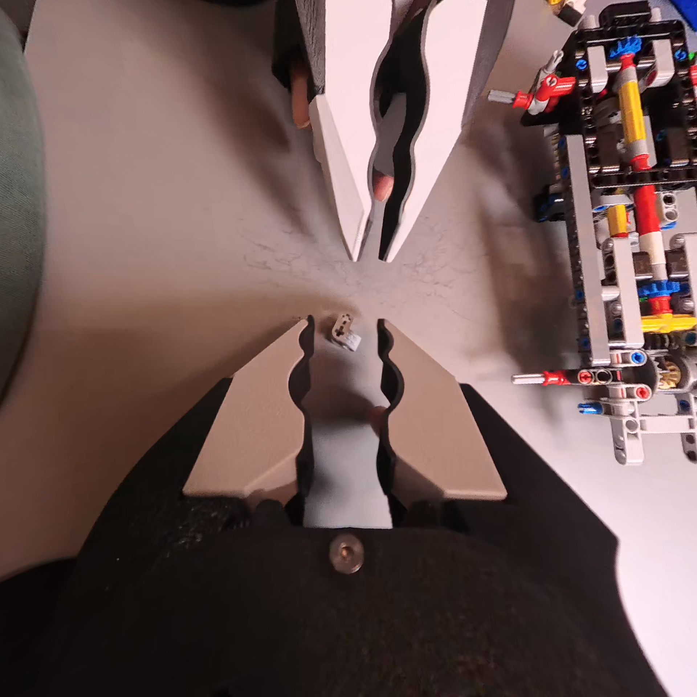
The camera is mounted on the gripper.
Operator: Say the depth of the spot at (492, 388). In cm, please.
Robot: Around 16.8cm.
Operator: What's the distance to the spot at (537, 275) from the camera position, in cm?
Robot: Its depth is about 18.5cm.
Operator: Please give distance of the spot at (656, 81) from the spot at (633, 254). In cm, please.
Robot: It's about 9.3cm.
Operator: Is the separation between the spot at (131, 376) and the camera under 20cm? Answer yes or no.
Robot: yes
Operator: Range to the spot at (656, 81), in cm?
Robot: I'd say 15.0cm.
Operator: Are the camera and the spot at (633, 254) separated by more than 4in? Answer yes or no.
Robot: yes
